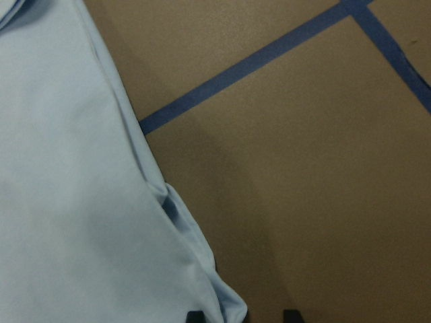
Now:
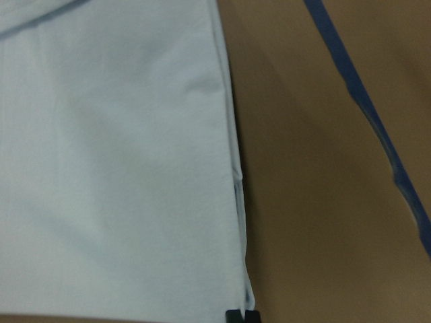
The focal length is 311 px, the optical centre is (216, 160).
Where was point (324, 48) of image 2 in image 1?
out of view
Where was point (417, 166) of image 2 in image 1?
out of view
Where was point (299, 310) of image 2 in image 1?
out of view
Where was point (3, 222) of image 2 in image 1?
out of view
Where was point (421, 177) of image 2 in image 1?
out of view
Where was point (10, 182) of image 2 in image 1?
out of view
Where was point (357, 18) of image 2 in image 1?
out of view
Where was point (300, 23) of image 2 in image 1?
out of view
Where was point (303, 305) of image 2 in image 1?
out of view
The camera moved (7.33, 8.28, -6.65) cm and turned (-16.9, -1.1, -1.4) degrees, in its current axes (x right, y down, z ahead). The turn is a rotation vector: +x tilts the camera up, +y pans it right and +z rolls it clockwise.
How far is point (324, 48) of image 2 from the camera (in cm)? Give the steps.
Same point in image 1: out of view, so can't triangulate
Depth by eye ≈ 20.7 cm
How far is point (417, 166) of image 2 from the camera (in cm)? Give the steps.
Same point in image 1: out of view, so can't triangulate
Depth by eye ≈ 20.0 cm
